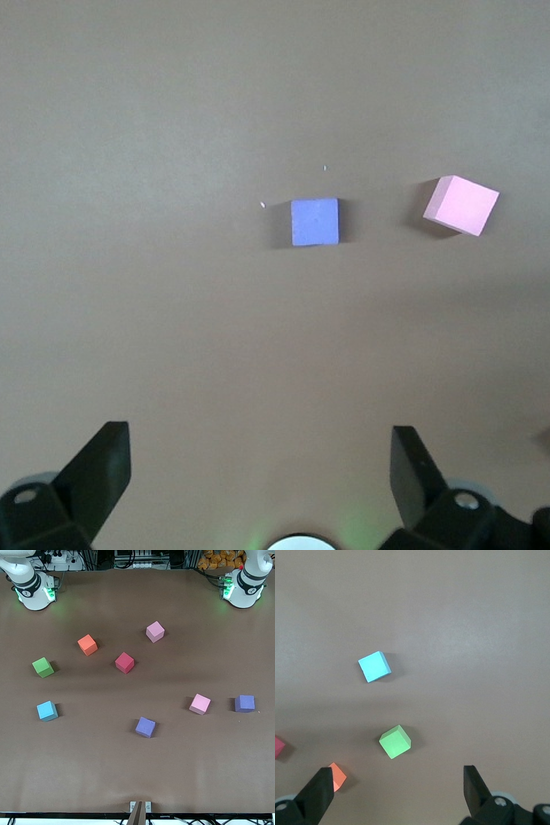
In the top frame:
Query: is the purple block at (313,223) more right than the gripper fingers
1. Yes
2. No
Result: 1
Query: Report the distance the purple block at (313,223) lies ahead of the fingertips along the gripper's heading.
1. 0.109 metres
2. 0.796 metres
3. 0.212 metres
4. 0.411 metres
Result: 4
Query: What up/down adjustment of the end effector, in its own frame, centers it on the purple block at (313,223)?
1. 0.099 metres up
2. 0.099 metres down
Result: 1
